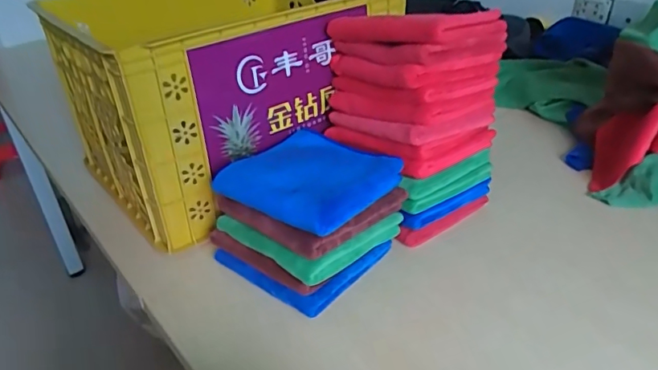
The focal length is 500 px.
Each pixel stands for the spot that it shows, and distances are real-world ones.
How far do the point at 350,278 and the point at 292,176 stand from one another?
14.7 centimetres

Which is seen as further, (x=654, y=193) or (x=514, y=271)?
(x=654, y=193)

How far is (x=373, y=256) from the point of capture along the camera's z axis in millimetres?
638

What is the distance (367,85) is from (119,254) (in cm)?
43.2

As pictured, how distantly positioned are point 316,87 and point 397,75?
0.149 meters

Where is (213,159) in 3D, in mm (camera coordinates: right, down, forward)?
(-162, -36, 694)

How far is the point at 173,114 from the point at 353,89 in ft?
0.862

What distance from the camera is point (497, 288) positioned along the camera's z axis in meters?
0.586

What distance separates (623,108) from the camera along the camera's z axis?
0.823 metres

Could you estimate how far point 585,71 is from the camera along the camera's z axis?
1.158m

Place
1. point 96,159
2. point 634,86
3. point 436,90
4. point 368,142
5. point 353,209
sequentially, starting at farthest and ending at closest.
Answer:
point 96,159 > point 634,86 > point 368,142 > point 436,90 > point 353,209

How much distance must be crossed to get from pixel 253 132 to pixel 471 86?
0.997 ft

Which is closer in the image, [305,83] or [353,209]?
[353,209]

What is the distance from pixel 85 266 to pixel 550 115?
1.991 metres

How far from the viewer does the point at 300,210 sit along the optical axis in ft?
1.818

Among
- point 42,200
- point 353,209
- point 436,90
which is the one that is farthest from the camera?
point 42,200

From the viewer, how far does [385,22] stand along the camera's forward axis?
2.441 feet

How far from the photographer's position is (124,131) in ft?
2.098

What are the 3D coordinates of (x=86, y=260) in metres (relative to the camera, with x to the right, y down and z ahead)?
(-1.089, 0.339, 2.208)

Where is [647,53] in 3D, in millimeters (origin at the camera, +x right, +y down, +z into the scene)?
(491, -203, 786)

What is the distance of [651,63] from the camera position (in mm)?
775

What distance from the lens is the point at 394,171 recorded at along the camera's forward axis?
61.5cm
